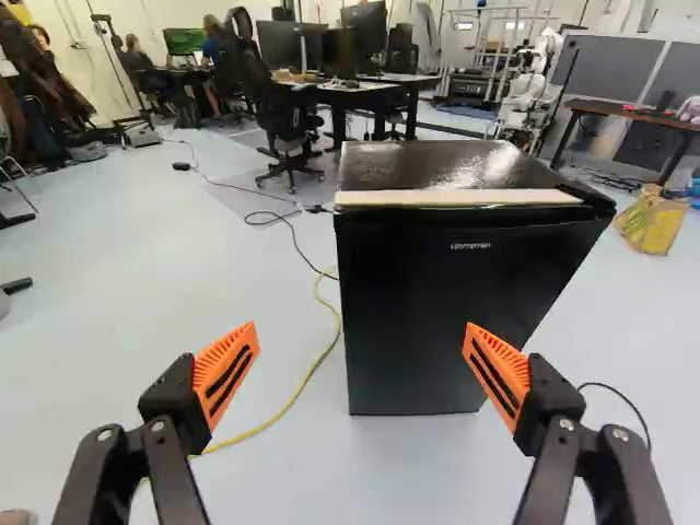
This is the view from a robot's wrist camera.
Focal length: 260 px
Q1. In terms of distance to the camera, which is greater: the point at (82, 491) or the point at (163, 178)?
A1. the point at (163, 178)

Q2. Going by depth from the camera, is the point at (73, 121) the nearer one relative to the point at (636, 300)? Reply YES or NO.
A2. NO

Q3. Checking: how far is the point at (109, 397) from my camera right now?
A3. 3.1 ft

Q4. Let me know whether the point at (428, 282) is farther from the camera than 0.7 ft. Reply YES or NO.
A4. YES

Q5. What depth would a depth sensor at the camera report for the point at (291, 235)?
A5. 5.9 ft

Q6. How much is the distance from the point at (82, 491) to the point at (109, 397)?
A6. 4.2 ft

